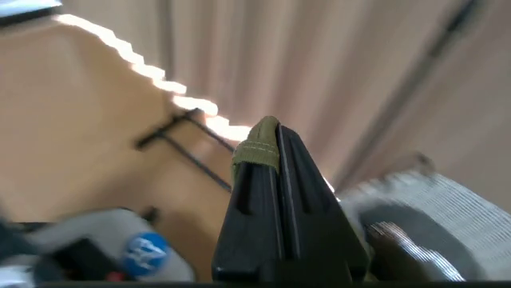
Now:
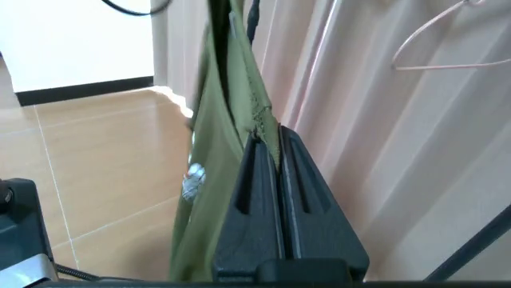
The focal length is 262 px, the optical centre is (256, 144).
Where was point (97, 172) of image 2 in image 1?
[25, 125]
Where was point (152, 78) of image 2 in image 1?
[58, 8]
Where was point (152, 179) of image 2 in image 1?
[94, 121]
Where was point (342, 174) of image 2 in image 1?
[288, 75]
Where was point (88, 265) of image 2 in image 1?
[47, 215]
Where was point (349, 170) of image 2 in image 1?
[293, 69]
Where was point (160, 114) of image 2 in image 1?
[82, 50]
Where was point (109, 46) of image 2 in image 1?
out of view
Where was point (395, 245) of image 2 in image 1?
[341, 131]
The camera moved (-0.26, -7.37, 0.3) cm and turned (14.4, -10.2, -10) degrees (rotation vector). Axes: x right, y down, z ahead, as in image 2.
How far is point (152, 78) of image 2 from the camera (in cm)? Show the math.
Same point in image 1: (58, 8)
Lens distortion: small
Corrected for the turn = (58, 8) rotated by (-14.4, 10.2, 10) degrees = (153, 70)
Disparity in y = 70 − 78 = -8 px, too small to triangulate
Depth ≈ 194.0 cm
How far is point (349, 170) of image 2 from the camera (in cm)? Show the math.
Same point in image 1: (293, 69)
Lens distortion: small
Corrected for the turn = (293, 69) rotated by (-14.4, 10.2, 10) degrees = (347, 147)
Disparity in y = 147 − 170 = -23 px
Pixels from centre = 147 − 144 = 3 px
Depth = (focal length × move down − pixels from centre × move ahead) / disparity = (262 × (-7.37) − 3 × 0.3) / (-23) = (-1930.94 − 0.9) / (-23) = -1931.84 / (-23) = 84.0 cm
